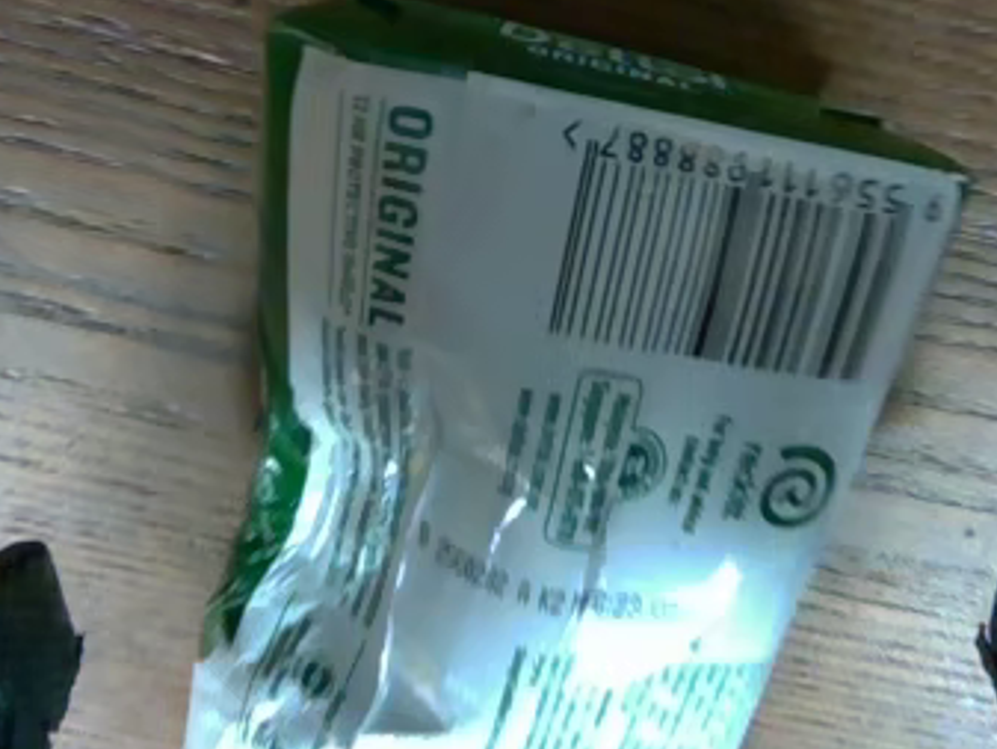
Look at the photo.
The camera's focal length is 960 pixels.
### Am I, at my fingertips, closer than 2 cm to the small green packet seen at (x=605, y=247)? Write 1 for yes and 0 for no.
0

